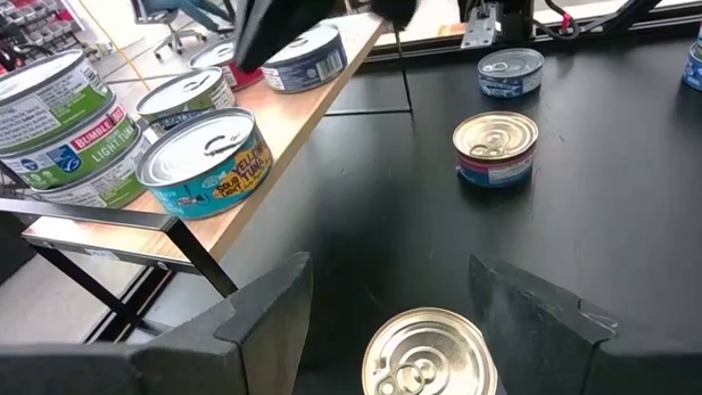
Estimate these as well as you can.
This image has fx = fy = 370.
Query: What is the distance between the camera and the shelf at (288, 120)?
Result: Its depth is about 0.311m.
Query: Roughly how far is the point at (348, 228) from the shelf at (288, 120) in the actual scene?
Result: ~0.151m
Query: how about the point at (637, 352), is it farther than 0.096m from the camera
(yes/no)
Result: no
